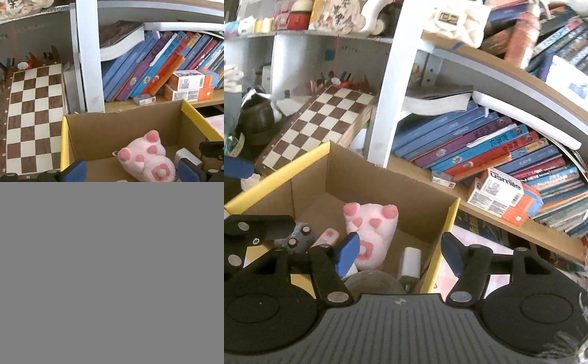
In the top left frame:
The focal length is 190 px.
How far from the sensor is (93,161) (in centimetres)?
37.8

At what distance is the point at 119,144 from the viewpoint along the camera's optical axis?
37.3cm

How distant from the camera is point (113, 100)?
531 millimetres

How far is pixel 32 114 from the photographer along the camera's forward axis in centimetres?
36.3

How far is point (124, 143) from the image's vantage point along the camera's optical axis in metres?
0.375

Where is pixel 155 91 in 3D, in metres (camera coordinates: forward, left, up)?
(0.517, -0.119, 0.000)

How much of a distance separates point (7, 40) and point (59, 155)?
19.49 inches

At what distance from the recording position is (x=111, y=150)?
0.377 metres

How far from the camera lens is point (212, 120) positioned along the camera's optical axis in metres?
0.487

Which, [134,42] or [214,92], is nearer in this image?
[134,42]

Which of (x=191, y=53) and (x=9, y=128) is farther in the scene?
(x=191, y=53)

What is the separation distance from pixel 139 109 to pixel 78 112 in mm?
211

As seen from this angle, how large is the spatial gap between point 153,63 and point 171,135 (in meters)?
0.208

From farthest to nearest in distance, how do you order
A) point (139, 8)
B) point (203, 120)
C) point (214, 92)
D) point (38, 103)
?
1. point (139, 8)
2. point (214, 92)
3. point (38, 103)
4. point (203, 120)

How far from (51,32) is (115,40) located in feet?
0.995

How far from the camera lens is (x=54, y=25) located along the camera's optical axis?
614 mm

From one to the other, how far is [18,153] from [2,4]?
28.8 cm

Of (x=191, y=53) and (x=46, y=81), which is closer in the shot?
(x=46, y=81)

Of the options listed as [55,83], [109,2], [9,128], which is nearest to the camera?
[9,128]

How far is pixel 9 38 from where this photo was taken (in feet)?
1.942

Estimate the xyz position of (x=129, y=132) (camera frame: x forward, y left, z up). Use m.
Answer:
(0.365, -0.034, -0.082)

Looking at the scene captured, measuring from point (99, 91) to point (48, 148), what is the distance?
162mm

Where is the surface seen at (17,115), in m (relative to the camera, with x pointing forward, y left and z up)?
(0.361, 0.200, -0.046)
